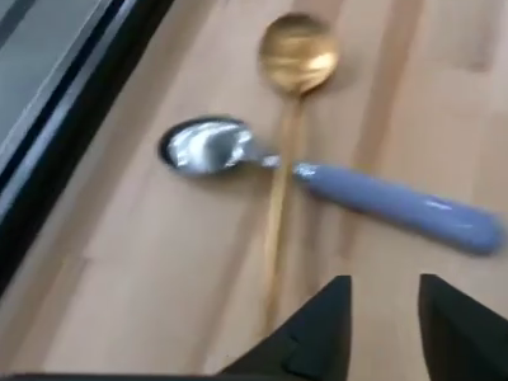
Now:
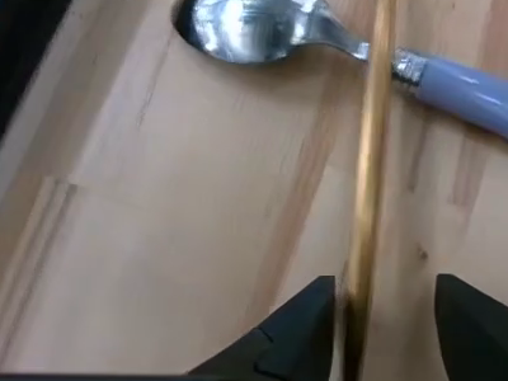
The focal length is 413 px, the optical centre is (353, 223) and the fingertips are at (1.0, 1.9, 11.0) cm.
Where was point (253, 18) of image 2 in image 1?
[209, 146]
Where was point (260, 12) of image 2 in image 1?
[214, 142]
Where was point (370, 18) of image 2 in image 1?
[280, 141]
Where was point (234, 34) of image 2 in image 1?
[197, 156]
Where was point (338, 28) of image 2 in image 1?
[263, 150]
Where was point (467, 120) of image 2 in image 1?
[344, 203]
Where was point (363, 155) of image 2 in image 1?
[271, 222]
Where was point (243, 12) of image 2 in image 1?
[202, 143]
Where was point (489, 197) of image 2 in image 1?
[362, 251]
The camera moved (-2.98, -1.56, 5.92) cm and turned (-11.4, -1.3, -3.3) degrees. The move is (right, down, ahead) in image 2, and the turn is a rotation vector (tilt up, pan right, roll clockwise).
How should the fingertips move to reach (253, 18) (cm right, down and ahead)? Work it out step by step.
Same point in image 1: (209, 146)
Lens distortion: small
Without the rotation = (209, 146) rotated by (11.4, 1.3, 3.3) degrees = (218, 49)
Parallax in x = 218 - 253 = -35 px
Pixels from centre = 218 - 353 = -135 px
Depth = (focal length * move right - pixels from centre * move ahead) / parallax = (413 * (-2.98) - (-135) * 5.92) / (-35) = (-1230.74 - (-799.2)) / (-35) = -431.54 / (-35) = 12.3 cm
Right of the camera = (x - centre x) * depth / focal length = (253 - 353) * 12.3 / 413 = -3.0 cm
Down from the camera = (y - centre y) * depth / focal length = (18 - 223) * 12.3 / 413 = -6.1 cm
Offset = (right, down, depth) - fingertips = (-3.0, -6.1, 12.3) - (1.0, 1.9, 11.0) = (-4.0, -8.0, 1.3) cm
Is that point where the fingertips would close? no
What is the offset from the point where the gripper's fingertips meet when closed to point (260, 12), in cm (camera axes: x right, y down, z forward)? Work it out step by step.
Same point in image 1: (214, 142)
Lens distortion: small
Without the rotation = (214, 142) rotated by (11.4, 1.3, 3.3) degrees = (223, 45)
Parallax in x = 223 - 260 = -37 px
Pixels from centre = 223 - 353 = -130 px
Depth = (focal length * move right - pixels from centre * move ahead) / parallax = (413 * (-2.98) - (-130) * 5.92) / (-37) = (-1230.74 - (-769.6)) / (-37) = -461.14 / (-37) = 12.5 cm
Right of the camera = (x - centre x) * depth / focal length = (260 - 353) * 12.5 / 413 = -2.8 cm
Down from the camera = (y - centre y) * depth / focal length = (12 - 223) * 12.5 / 413 = -6.4 cm
Offset = (right, down, depth) - fingertips = (-2.8, -6.4, 12.5) - (1.0, 1.9, 11.0) = (-3.8, -8.3, 1.5) cm
Is that point where the fingertips would close? no
